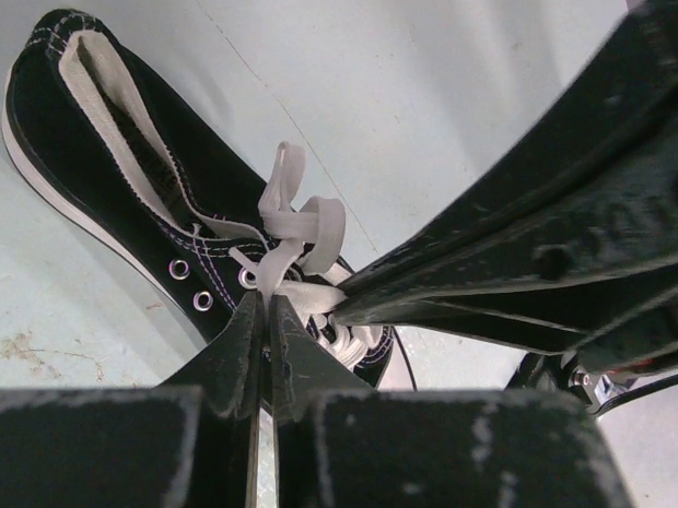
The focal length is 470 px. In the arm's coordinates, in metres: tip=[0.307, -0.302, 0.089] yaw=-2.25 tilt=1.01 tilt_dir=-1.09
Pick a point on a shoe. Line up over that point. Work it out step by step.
Shoe: pixel (118, 153)
Where the gripper would land: (220, 294)
Error right in the picture: about -0.040 m
Error up in the picture: about 0.048 m
Picture right, in the arm's axes = (cos(yaw), sin(yaw)) = (cos(-2.25), sin(-2.25)) = (-0.628, -0.778)
Picture up, in the arm's axes = (-sin(yaw), cos(yaw)) = (0.778, -0.628)
Move = error right * picture right + error up * picture up = -0.040 * (-0.628, -0.778) + 0.048 * (0.778, -0.628) = (0.062, 0.001) m
Target = tip + move = (0.307, -0.302) + (0.062, 0.001) = (0.369, -0.301) m
Distance to move = sqrt(0.062^2 + 0.001^2) = 0.062 m
Lined up before moving (within 0.02 m)? 0.062 >= 0.02, so no
